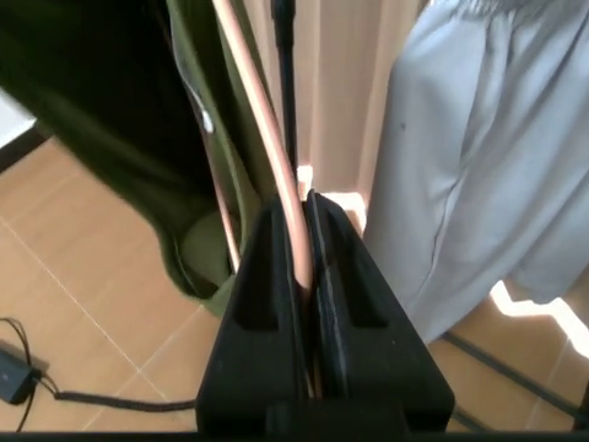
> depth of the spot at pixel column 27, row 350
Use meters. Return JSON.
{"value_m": 1.082}
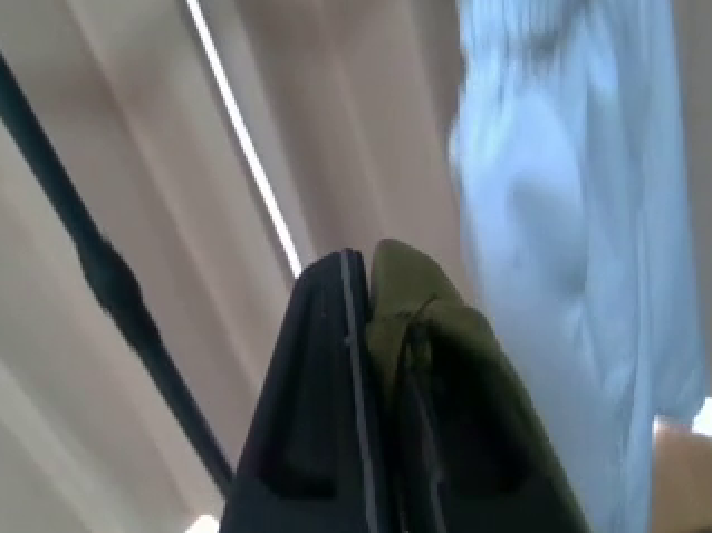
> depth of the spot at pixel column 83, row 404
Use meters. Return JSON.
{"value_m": 0.898}
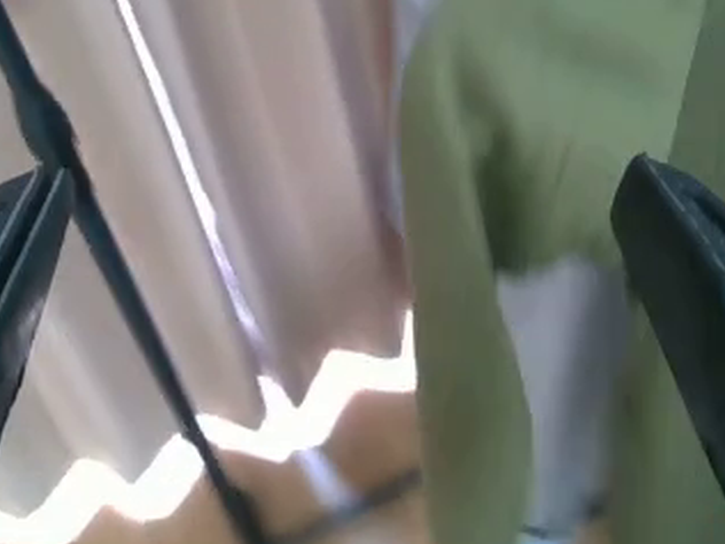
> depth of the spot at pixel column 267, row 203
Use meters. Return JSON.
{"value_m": 0.883}
